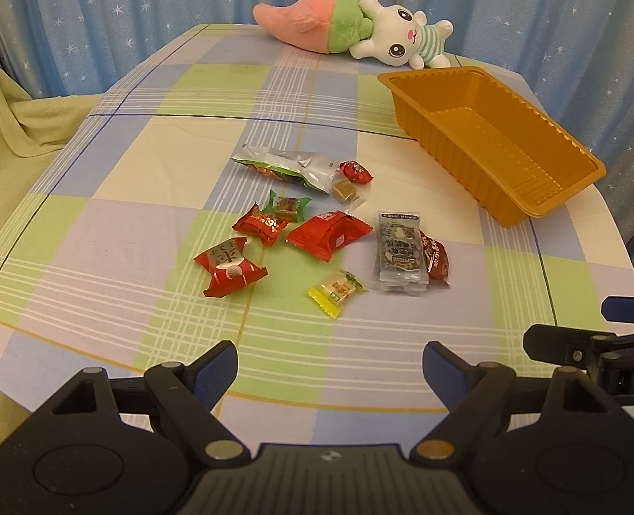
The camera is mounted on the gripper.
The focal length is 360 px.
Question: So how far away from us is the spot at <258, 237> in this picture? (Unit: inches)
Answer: 13.4 inches

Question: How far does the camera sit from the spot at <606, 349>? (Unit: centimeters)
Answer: 12.3 centimeters

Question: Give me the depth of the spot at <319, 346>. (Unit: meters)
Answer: 0.279 meters

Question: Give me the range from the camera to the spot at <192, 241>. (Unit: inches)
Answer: 13.1 inches

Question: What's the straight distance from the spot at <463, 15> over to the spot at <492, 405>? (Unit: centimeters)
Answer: 93.2 centimeters

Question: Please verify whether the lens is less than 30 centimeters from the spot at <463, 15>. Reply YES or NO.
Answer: NO

